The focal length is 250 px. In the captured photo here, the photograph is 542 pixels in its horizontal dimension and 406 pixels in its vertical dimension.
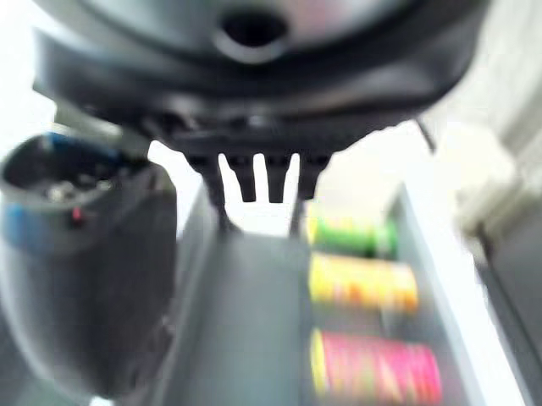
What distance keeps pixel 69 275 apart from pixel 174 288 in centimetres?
4.9

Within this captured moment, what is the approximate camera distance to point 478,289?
1.329 feet

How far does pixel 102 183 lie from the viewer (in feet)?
0.229

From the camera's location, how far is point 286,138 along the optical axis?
0.231 ft

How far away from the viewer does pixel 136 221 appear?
2.93 inches

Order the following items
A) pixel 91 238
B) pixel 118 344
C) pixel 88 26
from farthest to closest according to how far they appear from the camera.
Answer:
pixel 118 344, pixel 91 238, pixel 88 26

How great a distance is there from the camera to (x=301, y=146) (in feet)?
0.256

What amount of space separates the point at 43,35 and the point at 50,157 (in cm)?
3.4

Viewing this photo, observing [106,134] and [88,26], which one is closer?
[88,26]

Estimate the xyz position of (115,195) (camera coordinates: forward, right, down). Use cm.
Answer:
(6.6, -4.0, -0.4)

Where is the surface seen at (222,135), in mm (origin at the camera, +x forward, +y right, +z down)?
(69, -13, -21)

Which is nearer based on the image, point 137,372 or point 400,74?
point 400,74

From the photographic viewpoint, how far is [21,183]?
0.062 metres

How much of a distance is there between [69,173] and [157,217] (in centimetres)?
2.5

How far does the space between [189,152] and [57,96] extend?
35 mm

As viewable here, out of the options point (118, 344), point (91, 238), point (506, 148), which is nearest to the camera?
point (91, 238)

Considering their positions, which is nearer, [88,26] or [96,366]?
[88,26]

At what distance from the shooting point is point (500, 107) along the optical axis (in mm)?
1051

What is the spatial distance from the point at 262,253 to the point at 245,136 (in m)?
0.683

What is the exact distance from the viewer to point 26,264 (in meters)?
0.060

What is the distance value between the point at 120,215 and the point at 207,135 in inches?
1.24

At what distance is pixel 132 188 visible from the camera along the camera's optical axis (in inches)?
2.77

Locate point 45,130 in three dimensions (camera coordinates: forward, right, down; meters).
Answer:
(0.069, -0.061, -0.022)
